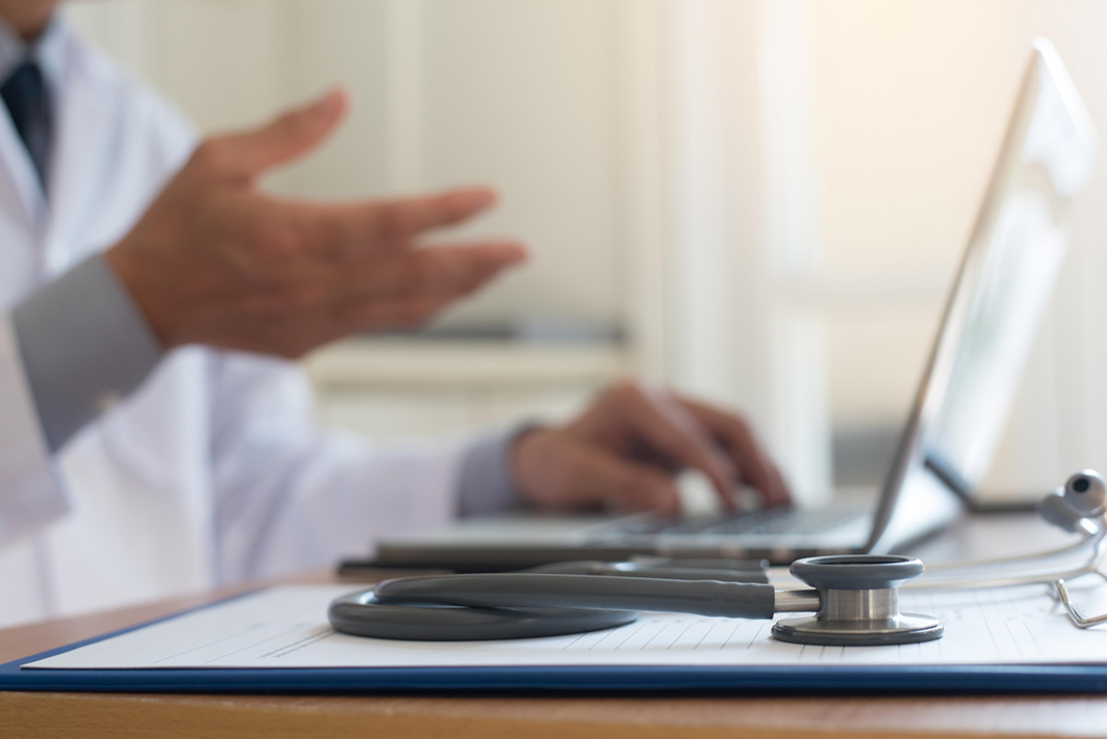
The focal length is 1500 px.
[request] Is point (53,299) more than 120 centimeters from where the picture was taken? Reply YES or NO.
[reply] NO
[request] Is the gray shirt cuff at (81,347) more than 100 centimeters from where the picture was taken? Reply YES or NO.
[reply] NO
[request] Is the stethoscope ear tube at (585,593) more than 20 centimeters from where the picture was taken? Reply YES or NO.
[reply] YES
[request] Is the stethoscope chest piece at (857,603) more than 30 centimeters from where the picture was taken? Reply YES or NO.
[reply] YES
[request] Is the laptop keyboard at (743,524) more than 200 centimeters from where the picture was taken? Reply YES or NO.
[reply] NO
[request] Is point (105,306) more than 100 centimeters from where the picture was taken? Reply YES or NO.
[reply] NO
